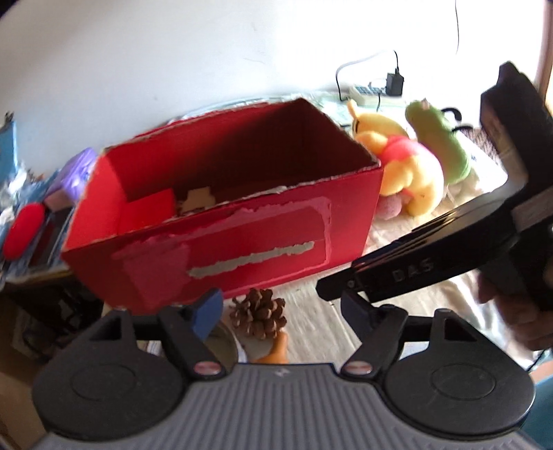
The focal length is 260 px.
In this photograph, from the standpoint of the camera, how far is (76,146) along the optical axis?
601mm

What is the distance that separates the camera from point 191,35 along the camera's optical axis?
49.4cm

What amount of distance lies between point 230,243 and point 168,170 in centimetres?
20.4

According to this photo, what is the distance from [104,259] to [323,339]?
0.215m

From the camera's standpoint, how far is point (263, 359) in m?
0.219

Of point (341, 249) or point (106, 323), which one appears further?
point (341, 249)

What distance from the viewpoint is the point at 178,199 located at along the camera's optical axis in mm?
377

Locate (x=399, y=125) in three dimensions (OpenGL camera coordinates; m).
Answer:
(0.170, 0.158, -0.336)

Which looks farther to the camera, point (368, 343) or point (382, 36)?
point (382, 36)

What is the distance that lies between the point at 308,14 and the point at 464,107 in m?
0.732

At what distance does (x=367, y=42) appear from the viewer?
58.3 cm

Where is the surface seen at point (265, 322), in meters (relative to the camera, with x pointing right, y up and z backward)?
(-0.018, -0.087, -0.234)

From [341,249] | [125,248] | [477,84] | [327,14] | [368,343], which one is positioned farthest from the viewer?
[477,84]

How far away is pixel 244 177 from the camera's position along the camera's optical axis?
0.393 m

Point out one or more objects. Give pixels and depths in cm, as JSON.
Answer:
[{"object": "pine cone", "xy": [258, 312], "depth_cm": 23.4}, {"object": "tabletop", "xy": [311, 322], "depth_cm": 25.1}, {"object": "yellow bear", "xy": [411, 173], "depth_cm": 27.2}, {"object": "green plush", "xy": [439, 142], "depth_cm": 30.0}, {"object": "red box", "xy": [221, 215], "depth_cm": 18.5}]

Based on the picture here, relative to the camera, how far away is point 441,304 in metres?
0.251

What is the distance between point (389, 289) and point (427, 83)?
0.909 meters

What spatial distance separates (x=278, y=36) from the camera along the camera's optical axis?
54.7 centimetres
